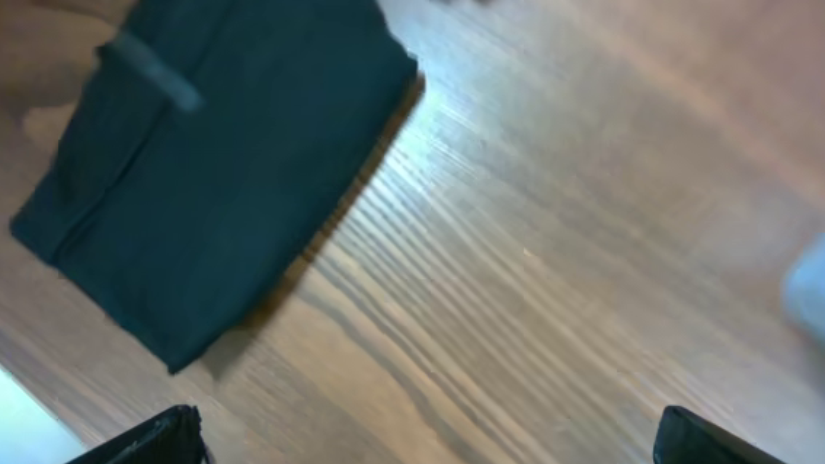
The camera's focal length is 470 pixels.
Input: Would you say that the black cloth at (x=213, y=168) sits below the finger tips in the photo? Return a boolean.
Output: False.
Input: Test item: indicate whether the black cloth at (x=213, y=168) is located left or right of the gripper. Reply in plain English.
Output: The black cloth at (x=213, y=168)? left.
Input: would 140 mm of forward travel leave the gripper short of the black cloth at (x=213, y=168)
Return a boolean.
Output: true
